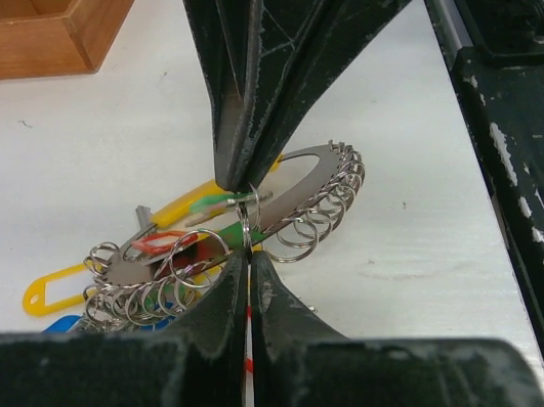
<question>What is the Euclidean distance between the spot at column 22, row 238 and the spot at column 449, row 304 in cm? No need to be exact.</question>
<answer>23 centimeters</answer>
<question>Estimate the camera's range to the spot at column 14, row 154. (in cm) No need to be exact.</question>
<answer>27 centimeters</answer>
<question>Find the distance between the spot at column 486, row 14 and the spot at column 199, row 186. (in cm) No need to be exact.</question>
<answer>24 centimeters</answer>
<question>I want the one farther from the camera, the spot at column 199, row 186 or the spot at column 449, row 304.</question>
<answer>the spot at column 199, row 186</answer>
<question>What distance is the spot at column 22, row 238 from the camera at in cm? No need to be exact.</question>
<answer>23 centimeters</answer>
